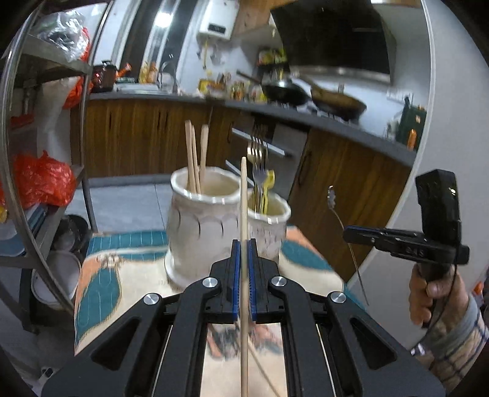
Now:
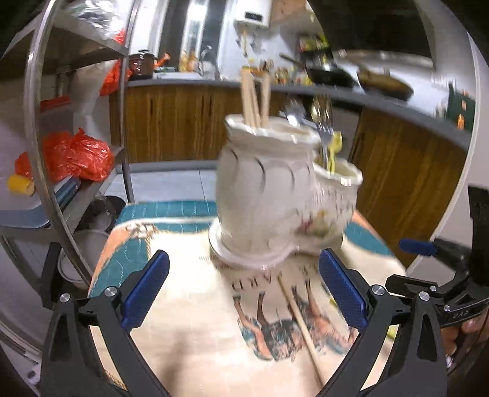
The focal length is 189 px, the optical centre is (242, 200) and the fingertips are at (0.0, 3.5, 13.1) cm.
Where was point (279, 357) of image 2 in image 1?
[228, 357]
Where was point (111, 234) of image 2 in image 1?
[83, 263]
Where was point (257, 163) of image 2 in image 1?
[194, 218]
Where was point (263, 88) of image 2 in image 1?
[202, 140]
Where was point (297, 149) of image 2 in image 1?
[225, 207]
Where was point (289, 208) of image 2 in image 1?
[222, 248]
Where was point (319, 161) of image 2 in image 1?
[254, 198]
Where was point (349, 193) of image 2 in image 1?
[277, 228]
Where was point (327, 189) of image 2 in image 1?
[256, 227]
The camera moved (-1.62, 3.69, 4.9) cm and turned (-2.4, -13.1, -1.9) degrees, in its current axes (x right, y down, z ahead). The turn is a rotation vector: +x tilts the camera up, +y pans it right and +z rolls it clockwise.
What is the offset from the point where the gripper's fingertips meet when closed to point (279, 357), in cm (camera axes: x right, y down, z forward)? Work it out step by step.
In image 1: (228, 357)
Lens distortion: too large to triangulate
Depth by eye: about 11.9 cm
Right of the camera: about 3.2 cm
Down from the camera: about 13.8 cm
From the fingertips = (right, down, depth) - fingertips = (3.2, 13.8, 11.9) - (0.0, 3.5, 13.1) = (3.2, 10.3, -1.2) cm
Between the fingers? no
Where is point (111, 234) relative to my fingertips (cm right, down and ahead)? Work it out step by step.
In image 1: (83, 263)
Lens distortion: too large to triangulate
Depth by eye: about 21.7 cm
Right of the camera: about -18.6 cm
Down from the camera: about 4.8 cm
From the fingertips = (right, down, depth) - fingertips = (-18.6, 4.8, 21.7) - (0.0, 3.5, 13.1) = (-18.6, 1.3, 8.6) cm
Between the fingers? no
